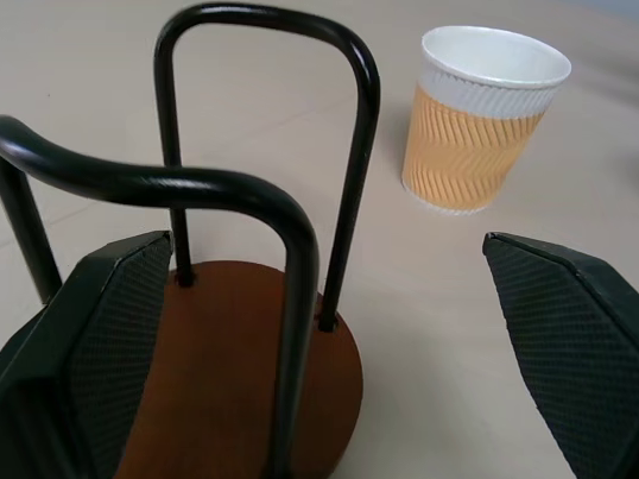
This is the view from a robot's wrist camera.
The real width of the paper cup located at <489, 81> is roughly 2.6 inches.
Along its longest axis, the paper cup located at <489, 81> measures 4.0 inches.
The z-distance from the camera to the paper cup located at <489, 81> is 8.5 inches.
